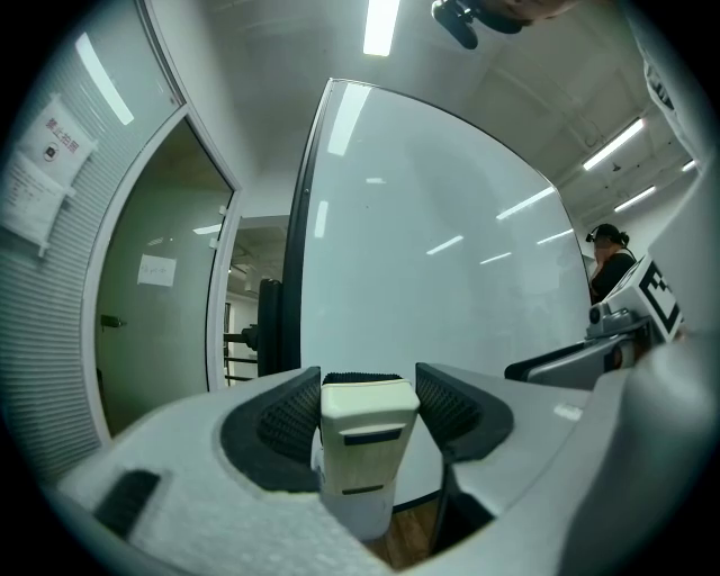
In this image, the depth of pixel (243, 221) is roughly 1461mm.
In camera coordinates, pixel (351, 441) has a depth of 61mm.
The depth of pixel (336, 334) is 165mm.
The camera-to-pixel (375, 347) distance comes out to 171mm.
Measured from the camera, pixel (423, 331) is 186mm away.
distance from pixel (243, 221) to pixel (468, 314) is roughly 1976mm
